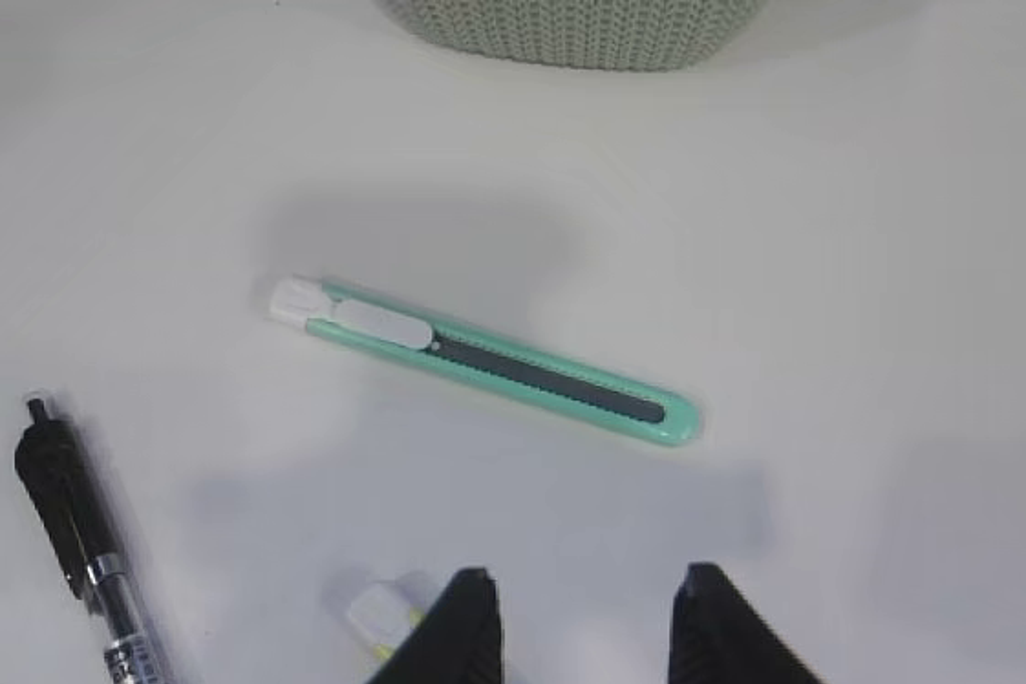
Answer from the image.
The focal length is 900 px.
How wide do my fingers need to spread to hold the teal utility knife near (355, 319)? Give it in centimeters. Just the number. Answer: 1.6
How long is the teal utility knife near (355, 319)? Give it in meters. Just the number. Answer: 0.129
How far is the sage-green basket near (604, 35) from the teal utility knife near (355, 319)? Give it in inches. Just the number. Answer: 4.4
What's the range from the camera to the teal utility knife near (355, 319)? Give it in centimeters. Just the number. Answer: 25.9
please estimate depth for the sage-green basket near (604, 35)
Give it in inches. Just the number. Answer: 10.7
